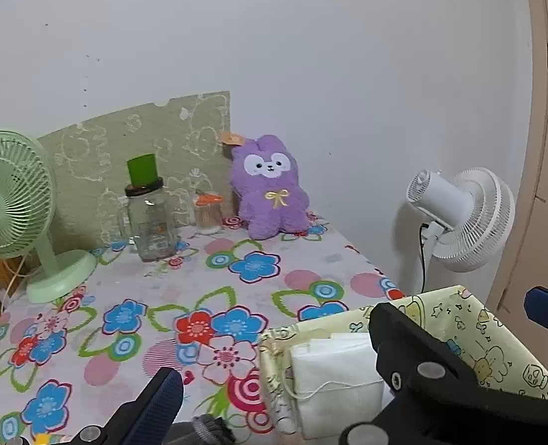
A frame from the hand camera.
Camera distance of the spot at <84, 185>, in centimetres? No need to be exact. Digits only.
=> 58
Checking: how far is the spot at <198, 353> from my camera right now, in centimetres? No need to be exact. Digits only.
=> 32
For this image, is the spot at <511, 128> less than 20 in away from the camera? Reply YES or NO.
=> NO
